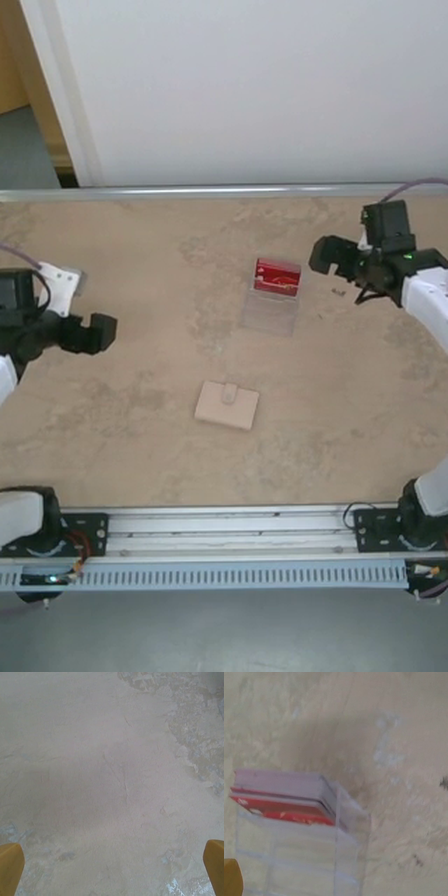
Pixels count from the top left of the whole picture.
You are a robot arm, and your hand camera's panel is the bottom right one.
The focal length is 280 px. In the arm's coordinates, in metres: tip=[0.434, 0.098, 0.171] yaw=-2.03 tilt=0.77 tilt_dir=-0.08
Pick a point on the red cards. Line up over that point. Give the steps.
Red cards: at (284, 805)
Going straight down, the gripper lands at: (440, 853)
Error right in the picture ~ -0.104 m
Error up in the picture ~ 0.037 m
Picture right, in the arm's axes = (cos(yaw), sin(yaw)) = (cos(-2.03), sin(-2.03)) = (-0.443, -0.896)
Picture up, in the arm's axes = (-sin(yaw), cos(yaw)) = (0.896, -0.443)
Move = error right * picture right + error up * picture up = -0.104 * (-0.443, -0.896) + 0.037 * (0.896, -0.443) = (0.079, 0.077) m
Target = tip + move = (0.434, 0.098) + (0.079, 0.077) = (0.513, 0.175) m
Length of the move = sqrt(0.079**2 + 0.077**2) = 0.110 m
Lined up already (within 0.02 m)? 0.110 >= 0.02, so no
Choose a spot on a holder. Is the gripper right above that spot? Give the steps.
Holder: at (301, 869)
Going straight down, the gripper lands at: (440, 853)
Error right in the picture ~ -0.139 m
Error up in the picture ~ -0.019 m
Picture right, in the arm's axes = (cos(yaw), sin(yaw)) = (cos(-2.03), sin(-2.03)) = (-0.443, -0.896)
Picture up, in the arm's axes = (-sin(yaw), cos(yaw)) = (0.896, -0.443)
Move = error right * picture right + error up * picture up = -0.139 * (-0.443, -0.896) + (-0.019) * (0.896, -0.443) = (0.045, 0.133) m
Target = tip + move = (0.434, 0.098) + (0.045, 0.133) = (0.479, 0.231) m
Length of the move = sqrt(0.045**2 + 0.133**2) = 0.140 m
Lined up (within 0.02 m)? 0.140 >= 0.02, so no
